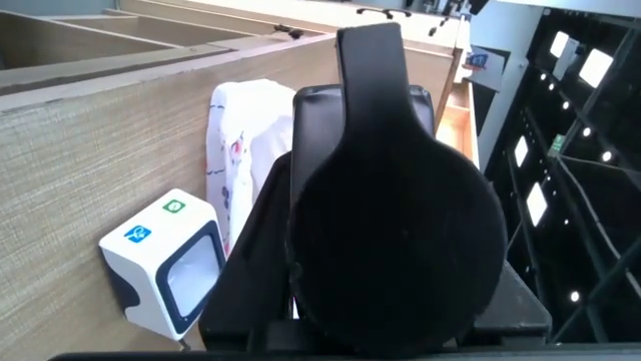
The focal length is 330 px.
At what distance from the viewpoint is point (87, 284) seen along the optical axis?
0.937 ft

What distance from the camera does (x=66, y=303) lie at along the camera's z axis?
0.890 ft

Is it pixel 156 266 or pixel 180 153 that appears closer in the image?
pixel 156 266

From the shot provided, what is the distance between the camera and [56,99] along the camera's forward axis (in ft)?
0.71

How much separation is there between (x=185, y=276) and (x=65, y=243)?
0.10 meters

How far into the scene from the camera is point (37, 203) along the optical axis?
0.22 meters

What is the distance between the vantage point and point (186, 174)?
1.221 ft

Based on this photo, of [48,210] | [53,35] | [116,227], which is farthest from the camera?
[53,35]

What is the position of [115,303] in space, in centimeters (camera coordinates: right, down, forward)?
(-20.5, 12.6, 32.6)

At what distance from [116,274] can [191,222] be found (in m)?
0.07

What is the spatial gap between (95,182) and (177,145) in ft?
0.31

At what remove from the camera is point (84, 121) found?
23.9 cm

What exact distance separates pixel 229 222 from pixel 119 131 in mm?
140

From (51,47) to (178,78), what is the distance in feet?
1.74

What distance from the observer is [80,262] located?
10.71 inches

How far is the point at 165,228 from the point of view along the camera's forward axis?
0.29 metres

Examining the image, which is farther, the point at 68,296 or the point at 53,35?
the point at 53,35

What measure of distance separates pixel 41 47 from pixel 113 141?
0.58 meters

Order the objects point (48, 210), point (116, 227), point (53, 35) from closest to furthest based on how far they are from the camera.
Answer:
point (48, 210), point (116, 227), point (53, 35)

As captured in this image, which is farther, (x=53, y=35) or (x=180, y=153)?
(x=53, y=35)

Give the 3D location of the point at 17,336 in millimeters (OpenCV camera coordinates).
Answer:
(-224, 117, 241)

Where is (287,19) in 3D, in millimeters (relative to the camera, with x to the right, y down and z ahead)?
(-74, -381, 779)

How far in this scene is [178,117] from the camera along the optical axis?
33.2 centimetres
